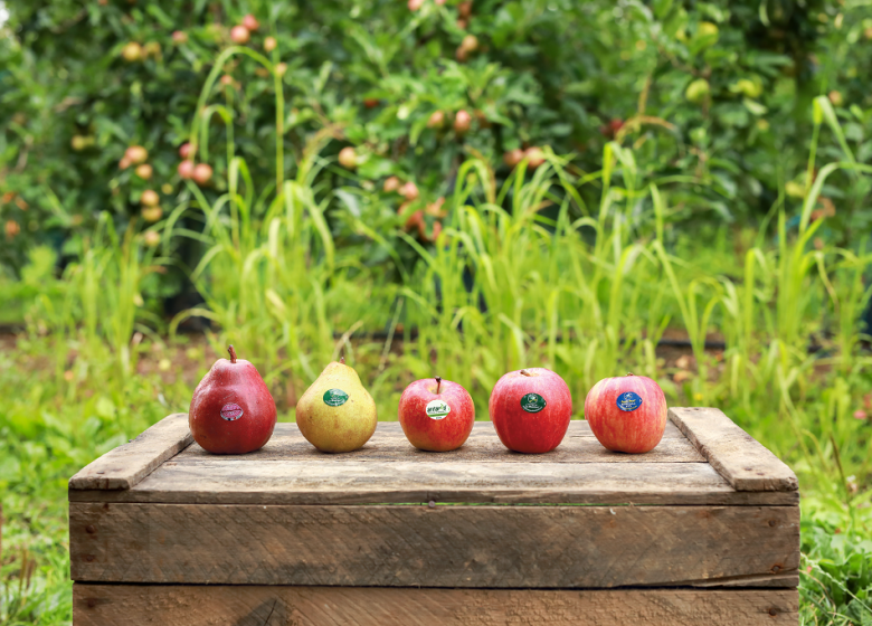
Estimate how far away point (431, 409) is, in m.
1.190
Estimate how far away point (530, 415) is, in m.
1.177
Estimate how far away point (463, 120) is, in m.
2.623
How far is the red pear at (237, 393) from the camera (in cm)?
118.8
